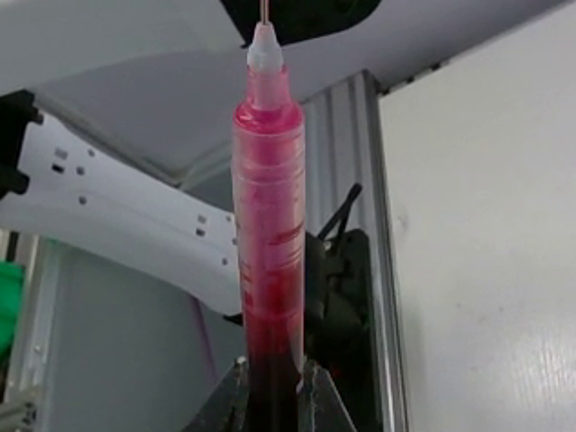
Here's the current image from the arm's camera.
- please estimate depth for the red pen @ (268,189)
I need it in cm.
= 9.9
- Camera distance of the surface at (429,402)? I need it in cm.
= 56.6
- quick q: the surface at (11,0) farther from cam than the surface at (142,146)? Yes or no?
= No
